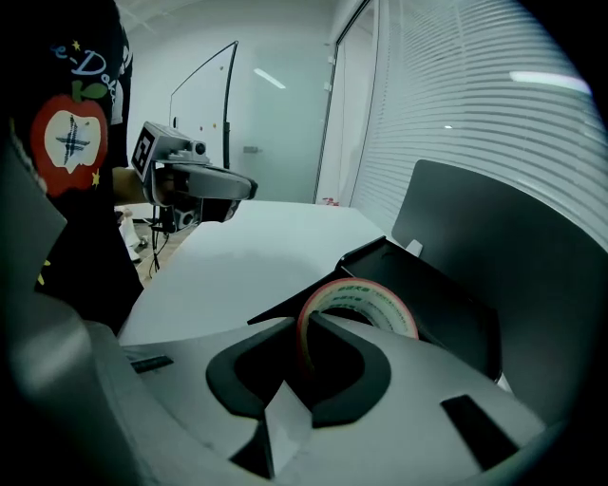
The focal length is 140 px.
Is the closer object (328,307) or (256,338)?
(256,338)

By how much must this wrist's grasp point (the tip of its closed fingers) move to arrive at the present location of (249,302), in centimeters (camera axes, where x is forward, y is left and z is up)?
(8.7, 7.3, -3.7)

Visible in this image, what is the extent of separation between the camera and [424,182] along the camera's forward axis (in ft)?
0.90

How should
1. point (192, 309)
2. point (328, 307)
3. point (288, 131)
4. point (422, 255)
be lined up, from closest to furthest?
point (328, 307)
point (192, 309)
point (422, 255)
point (288, 131)

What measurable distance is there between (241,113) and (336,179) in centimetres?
126.6

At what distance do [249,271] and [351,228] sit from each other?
34.3cm

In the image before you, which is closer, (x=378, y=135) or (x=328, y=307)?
(x=328, y=307)

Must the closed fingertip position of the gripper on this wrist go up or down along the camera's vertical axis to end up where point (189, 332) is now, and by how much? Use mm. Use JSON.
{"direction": "down", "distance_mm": 64}

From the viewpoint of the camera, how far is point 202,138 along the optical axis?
2.478 ft

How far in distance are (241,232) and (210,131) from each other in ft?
2.93

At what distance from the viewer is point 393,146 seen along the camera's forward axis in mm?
405

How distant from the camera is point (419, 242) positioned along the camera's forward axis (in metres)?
0.30

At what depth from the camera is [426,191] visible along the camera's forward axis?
27.3 cm

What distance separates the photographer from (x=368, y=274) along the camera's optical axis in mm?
176

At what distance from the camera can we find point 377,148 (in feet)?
1.61

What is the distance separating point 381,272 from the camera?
181mm

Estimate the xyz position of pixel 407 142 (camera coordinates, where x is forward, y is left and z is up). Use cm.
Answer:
(34.6, -32.9, 31.5)

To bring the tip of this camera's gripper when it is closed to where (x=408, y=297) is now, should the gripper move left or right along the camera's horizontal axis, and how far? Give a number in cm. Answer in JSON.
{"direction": "right", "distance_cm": 13.6}

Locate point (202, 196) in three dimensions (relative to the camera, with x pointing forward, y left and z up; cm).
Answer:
(14.1, 11.5, 5.1)

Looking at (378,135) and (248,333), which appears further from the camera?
(378,135)

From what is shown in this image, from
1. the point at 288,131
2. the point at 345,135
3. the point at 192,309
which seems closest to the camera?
the point at 192,309

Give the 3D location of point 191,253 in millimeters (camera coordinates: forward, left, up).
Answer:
(260, 240, -27)

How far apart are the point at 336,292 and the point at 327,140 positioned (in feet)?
5.23

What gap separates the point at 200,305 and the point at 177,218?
5.01 inches

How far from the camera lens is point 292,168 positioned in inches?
58.01

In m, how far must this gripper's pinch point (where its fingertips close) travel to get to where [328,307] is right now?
0.04

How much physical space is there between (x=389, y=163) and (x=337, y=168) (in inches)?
43.09
